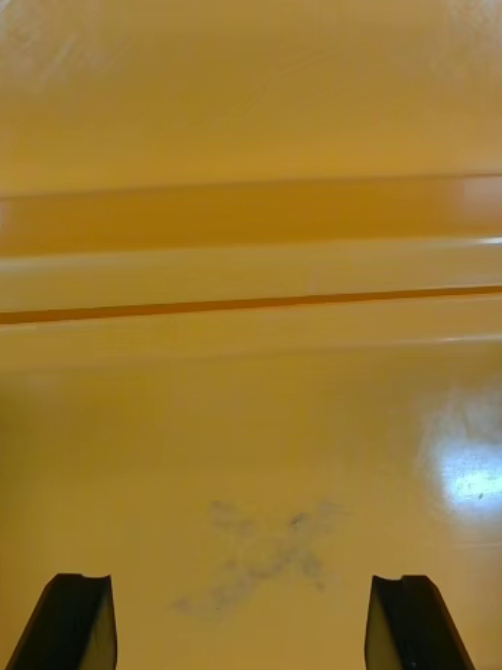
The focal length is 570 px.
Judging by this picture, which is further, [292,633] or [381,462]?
[292,633]

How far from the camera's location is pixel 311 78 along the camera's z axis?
0.610 ft

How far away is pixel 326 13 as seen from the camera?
0.18 meters

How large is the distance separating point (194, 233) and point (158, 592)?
7.68 inches

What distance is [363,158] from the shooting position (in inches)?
7.79

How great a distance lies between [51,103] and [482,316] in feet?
0.49

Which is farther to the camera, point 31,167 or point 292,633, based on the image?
point 292,633

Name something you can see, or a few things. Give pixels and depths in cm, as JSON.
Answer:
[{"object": "rims", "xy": [256, 285], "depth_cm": 14.8}]

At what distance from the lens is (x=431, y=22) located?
0.18 meters

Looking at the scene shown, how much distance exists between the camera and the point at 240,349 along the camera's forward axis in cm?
15.4

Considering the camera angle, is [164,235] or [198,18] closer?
[164,235]

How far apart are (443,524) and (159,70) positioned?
0.753 ft

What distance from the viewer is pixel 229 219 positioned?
0.551 ft

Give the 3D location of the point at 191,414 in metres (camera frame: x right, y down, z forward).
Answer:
(-0.025, 0.033, 0.237)

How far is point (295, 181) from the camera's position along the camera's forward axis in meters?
0.20

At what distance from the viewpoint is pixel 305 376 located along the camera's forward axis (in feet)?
0.77

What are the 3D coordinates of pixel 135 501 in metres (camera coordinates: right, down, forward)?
(-0.051, 0.073, 0.253)

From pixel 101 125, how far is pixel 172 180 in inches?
1.16
